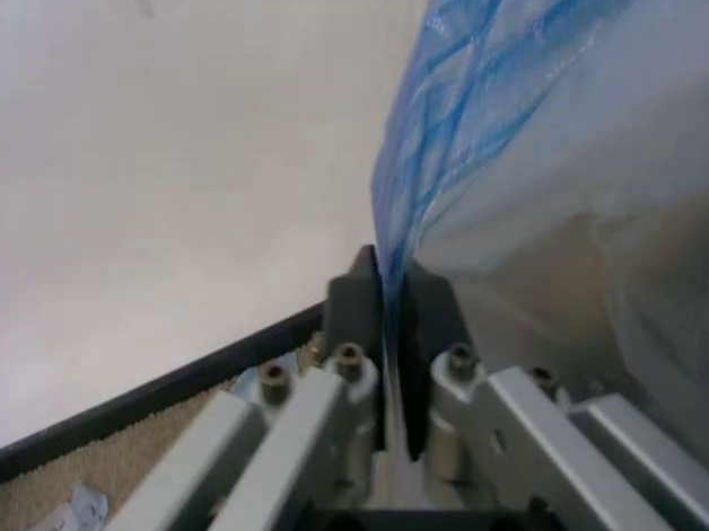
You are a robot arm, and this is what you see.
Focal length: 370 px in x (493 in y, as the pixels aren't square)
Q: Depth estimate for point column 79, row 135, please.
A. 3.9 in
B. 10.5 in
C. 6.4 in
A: B. 10.5 in
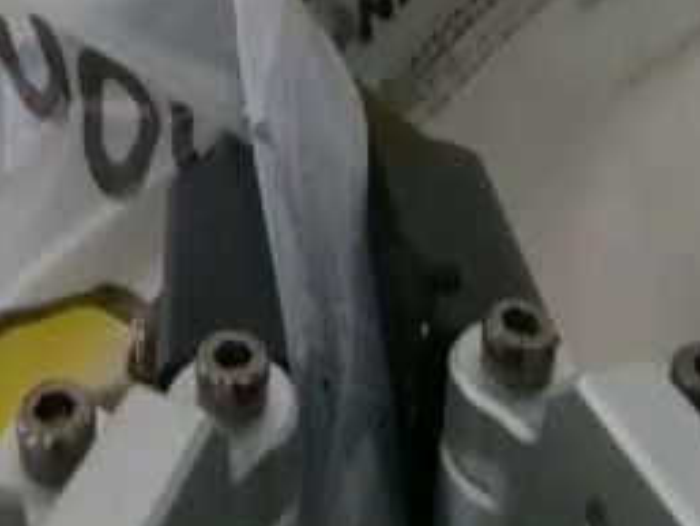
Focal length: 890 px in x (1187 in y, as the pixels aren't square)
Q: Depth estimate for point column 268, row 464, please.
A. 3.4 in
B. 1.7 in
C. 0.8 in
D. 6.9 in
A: A. 3.4 in
